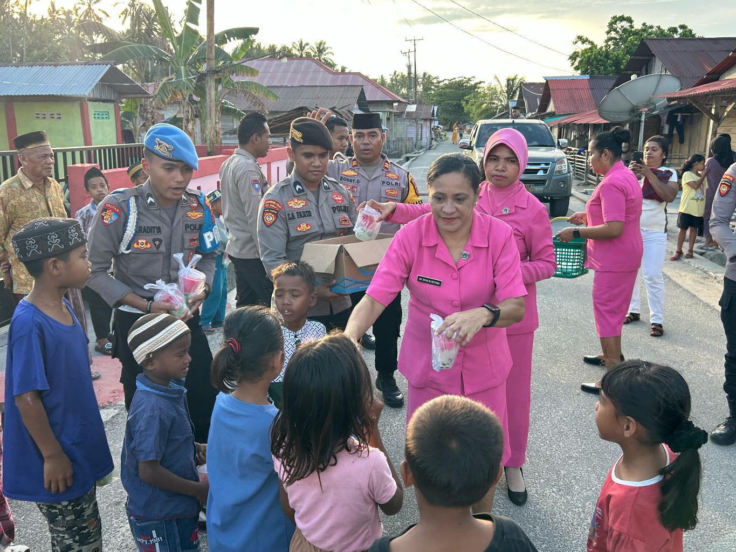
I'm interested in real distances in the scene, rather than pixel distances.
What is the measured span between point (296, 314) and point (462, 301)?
966 millimetres

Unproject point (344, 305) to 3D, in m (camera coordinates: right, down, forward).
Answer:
(-0.15, 0.19, 3.84)

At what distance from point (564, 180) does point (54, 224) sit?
12.3 m

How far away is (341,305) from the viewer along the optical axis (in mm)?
3815

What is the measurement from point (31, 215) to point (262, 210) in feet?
8.00

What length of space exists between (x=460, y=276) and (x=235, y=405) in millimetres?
1121

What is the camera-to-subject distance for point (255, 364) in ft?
6.76

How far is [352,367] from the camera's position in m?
1.84

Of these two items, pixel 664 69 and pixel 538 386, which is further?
pixel 664 69

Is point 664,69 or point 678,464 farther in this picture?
point 664,69

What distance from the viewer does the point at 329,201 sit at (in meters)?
3.94

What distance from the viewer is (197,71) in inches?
853

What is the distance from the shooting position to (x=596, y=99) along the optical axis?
107ft

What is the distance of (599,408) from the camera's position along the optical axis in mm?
2030

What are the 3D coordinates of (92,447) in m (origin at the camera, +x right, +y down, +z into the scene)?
(-1.15, 0.71, 2.48)

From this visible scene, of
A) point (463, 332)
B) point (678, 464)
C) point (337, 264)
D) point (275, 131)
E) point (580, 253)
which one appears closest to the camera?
point (678, 464)

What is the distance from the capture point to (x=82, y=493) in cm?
243

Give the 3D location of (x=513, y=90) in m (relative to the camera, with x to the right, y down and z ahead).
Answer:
(18.16, -23.18, 72.23)

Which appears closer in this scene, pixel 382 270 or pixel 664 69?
pixel 382 270

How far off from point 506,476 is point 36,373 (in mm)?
2513

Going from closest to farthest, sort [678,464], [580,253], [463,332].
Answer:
1. [678,464]
2. [463,332]
3. [580,253]

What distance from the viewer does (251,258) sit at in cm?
491

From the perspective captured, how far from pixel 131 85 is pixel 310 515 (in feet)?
80.0
